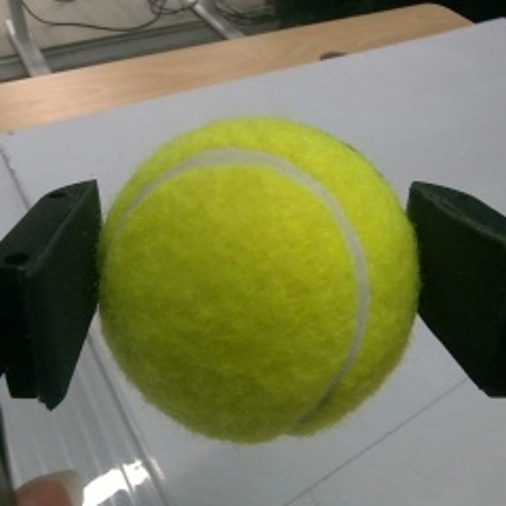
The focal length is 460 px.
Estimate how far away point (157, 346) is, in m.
0.087
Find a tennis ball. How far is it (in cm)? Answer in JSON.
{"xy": [258, 266], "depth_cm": 7.9}
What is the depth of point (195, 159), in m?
0.088
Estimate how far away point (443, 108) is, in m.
0.423
